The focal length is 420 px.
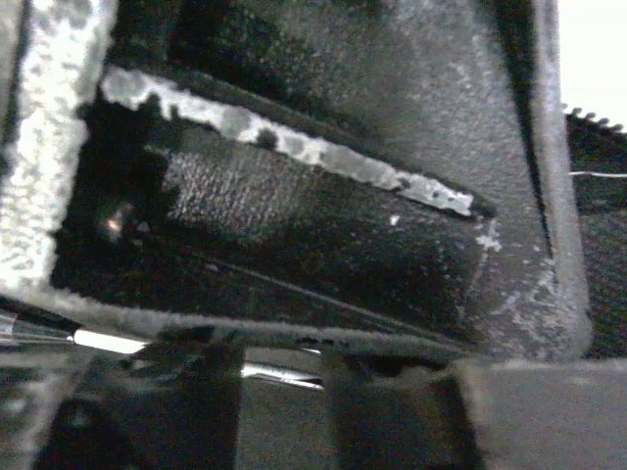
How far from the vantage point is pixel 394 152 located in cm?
5.4

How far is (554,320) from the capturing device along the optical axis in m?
0.066

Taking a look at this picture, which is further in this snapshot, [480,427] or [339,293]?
[339,293]

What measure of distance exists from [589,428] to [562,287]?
37 mm

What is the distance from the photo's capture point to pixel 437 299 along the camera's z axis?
0.209ft

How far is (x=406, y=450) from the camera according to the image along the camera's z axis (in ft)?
0.171

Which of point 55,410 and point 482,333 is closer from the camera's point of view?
point 55,410

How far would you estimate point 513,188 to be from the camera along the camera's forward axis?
2.29 inches

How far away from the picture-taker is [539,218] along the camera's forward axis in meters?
0.060

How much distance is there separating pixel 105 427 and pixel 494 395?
3.6 centimetres

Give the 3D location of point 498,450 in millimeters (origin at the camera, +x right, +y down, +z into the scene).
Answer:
(13, 16, 32)

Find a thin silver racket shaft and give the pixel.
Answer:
(295,374)

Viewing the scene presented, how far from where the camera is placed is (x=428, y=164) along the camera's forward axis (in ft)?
0.181

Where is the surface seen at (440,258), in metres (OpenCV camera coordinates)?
(0.018, 0.003, 0.061)

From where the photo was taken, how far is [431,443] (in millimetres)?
44
